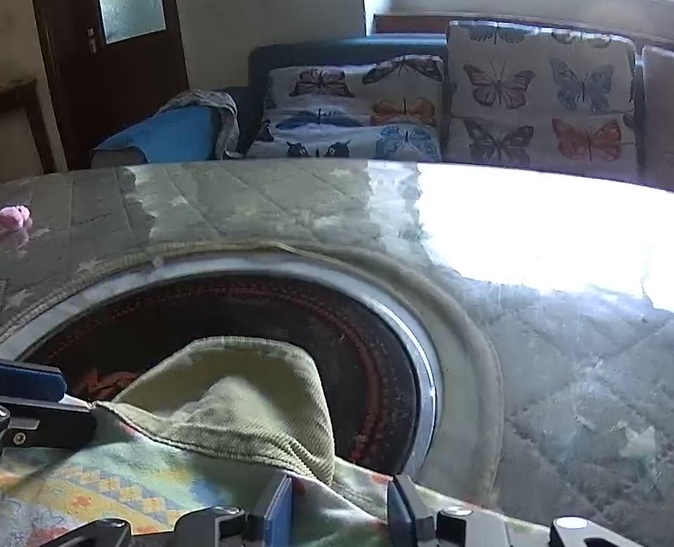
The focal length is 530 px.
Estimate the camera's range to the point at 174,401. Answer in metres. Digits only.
0.209

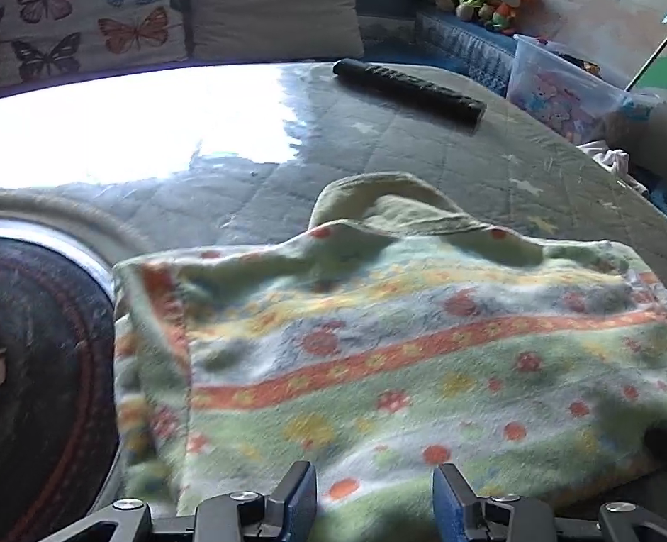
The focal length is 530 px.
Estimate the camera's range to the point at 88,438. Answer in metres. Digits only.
0.181

